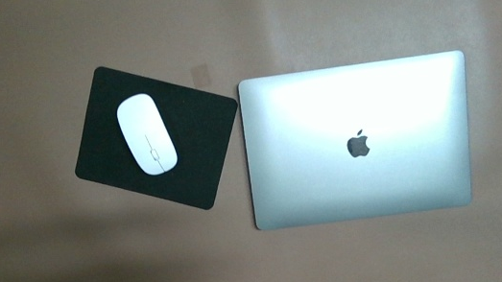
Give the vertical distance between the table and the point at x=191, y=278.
0.0 cm

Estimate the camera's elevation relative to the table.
52.4 cm

